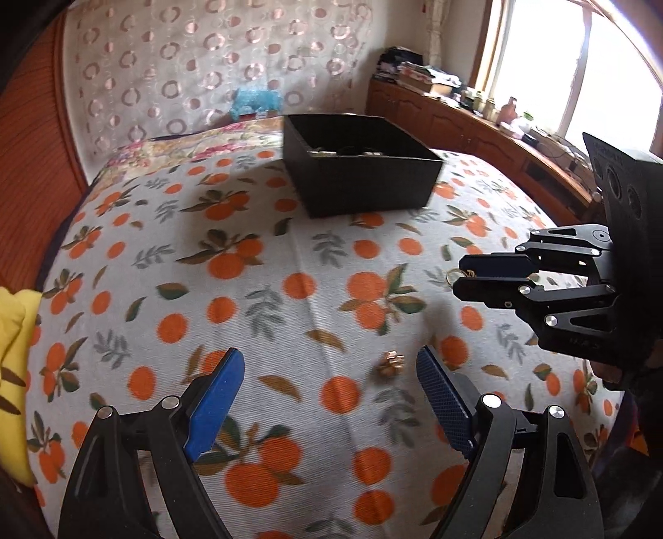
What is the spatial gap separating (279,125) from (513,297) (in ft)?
4.316

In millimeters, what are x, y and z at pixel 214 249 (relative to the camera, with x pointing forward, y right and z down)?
(176, -88, -24)

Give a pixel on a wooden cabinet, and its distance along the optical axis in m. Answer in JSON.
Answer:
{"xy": [477, 125], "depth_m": 1.074}

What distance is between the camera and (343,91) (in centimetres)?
169.3

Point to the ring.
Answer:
(456, 276)

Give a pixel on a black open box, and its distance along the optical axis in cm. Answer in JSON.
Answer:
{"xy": [365, 166], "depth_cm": 18.1}

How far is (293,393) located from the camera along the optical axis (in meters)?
0.122

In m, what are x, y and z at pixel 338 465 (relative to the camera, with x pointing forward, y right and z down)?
(0.101, 0.004, 0.089)

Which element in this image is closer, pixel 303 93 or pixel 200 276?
pixel 200 276

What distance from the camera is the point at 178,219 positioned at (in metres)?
0.194

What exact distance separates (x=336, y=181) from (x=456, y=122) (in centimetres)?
154.9

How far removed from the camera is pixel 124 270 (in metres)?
0.154

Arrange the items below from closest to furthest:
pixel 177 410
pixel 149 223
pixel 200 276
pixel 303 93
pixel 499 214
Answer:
pixel 177 410 → pixel 200 276 → pixel 149 223 → pixel 499 214 → pixel 303 93

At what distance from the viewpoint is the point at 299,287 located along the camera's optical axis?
6.49 inches

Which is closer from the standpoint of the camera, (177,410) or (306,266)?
(177,410)

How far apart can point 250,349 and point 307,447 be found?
0.203 feet

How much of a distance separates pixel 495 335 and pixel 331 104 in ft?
7.268

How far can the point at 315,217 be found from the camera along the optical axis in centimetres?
20.8

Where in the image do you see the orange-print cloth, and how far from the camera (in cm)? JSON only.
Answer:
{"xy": [290, 265], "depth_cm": 17.5}

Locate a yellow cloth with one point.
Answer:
(13, 332)

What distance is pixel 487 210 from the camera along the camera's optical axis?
268 millimetres

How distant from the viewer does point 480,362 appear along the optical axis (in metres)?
0.143
